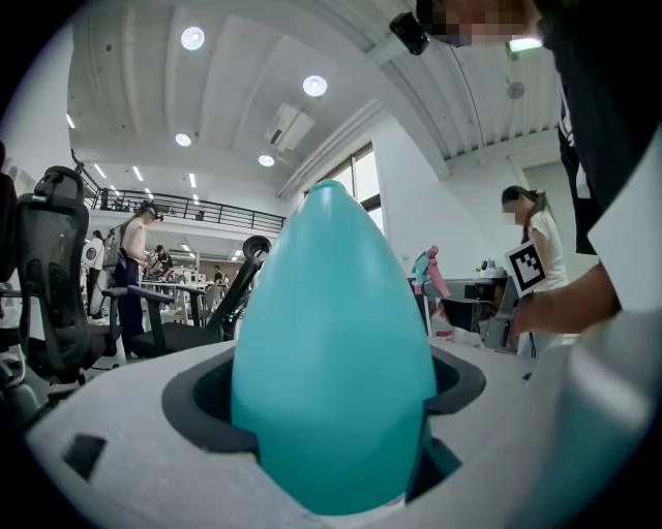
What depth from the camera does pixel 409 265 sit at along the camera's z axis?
7.013 ft

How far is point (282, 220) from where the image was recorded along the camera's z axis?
593.5 centimetres
